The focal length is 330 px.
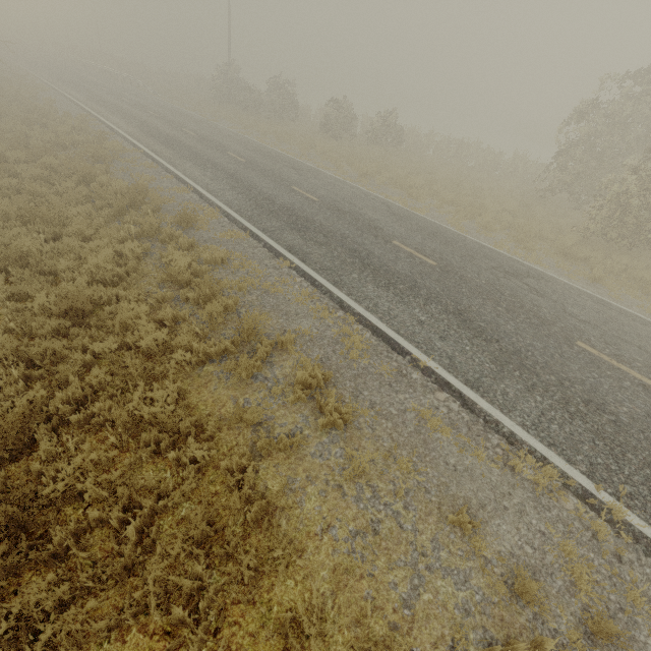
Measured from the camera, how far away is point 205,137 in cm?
1928

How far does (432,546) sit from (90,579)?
12.9 feet

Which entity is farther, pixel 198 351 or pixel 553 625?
pixel 198 351

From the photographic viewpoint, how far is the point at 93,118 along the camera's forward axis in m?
20.3

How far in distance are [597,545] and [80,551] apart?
653 cm

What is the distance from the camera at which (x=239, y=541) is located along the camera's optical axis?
3.70 meters

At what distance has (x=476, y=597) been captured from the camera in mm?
3803

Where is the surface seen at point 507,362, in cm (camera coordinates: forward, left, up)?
(684, -381, -78)

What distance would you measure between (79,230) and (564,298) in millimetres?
13670

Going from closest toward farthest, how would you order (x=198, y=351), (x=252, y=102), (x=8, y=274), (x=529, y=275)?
(x=198, y=351) < (x=8, y=274) < (x=529, y=275) < (x=252, y=102)

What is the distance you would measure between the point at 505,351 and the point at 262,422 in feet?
17.6

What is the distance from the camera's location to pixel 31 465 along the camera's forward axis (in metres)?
4.46

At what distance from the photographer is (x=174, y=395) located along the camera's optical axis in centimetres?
511

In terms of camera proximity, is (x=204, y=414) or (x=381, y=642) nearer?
(x=381, y=642)

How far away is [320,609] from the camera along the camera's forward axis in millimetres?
3658

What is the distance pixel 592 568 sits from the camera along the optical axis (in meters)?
4.15

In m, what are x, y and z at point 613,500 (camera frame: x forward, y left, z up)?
(4.64, -4.11, -2.50)

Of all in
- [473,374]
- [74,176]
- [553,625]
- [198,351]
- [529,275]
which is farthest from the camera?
[74,176]

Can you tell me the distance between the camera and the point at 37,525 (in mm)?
3840

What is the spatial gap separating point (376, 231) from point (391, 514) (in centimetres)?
917

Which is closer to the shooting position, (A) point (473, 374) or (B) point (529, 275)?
(A) point (473, 374)
